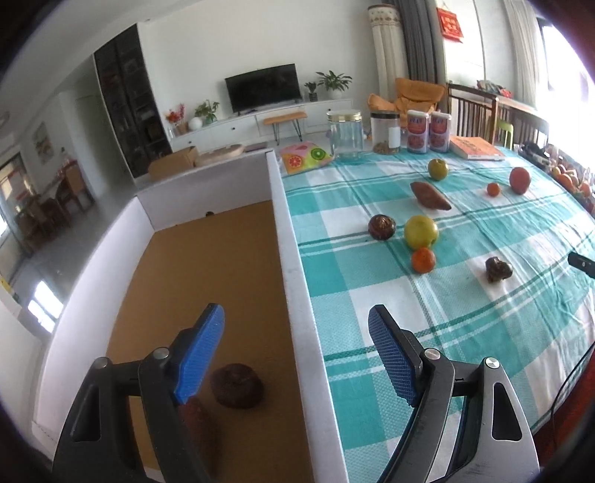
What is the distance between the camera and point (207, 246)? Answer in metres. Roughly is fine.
0.36 m
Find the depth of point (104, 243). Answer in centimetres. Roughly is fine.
27 cm
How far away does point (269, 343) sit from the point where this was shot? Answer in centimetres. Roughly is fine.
22 cm
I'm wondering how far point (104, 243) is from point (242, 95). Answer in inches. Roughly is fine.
108 in
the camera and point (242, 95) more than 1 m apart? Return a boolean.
true
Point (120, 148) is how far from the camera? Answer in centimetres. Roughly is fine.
230 cm
